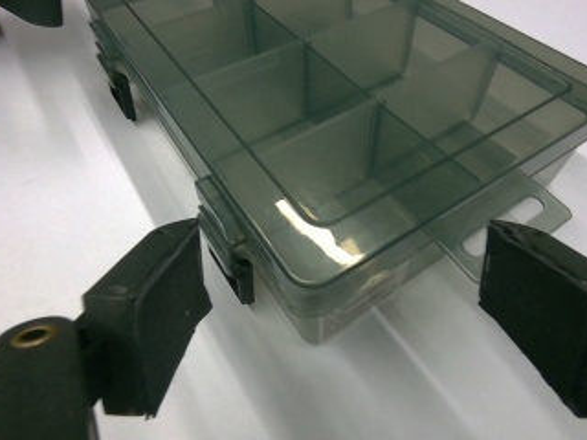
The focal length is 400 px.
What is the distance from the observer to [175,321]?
0.076 m

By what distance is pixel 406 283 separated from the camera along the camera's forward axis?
0.143 m

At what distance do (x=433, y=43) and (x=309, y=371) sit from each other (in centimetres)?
16.0

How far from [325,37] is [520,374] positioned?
147 mm

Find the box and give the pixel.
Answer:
(360,129)

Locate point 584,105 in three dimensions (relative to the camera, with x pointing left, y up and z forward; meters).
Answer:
(-0.098, 0.039, 0.130)

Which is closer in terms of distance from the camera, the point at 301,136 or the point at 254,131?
the point at 301,136

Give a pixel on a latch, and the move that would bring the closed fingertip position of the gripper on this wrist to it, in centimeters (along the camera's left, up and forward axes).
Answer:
(235, 270), offset (3.0, -0.9, 1.0)

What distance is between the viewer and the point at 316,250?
0.101 m

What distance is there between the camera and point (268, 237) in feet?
0.337

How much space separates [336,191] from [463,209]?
0.060 metres

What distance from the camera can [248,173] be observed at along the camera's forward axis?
0.117m

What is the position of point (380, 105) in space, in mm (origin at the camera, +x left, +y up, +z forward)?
(-31, 40, 139)

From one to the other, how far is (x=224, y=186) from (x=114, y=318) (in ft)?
0.192

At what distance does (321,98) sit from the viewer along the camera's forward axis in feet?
0.570

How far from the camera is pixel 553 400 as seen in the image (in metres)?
0.117

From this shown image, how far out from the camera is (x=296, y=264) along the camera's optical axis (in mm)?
98

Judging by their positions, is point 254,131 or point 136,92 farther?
point 136,92

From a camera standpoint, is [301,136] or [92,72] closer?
[301,136]
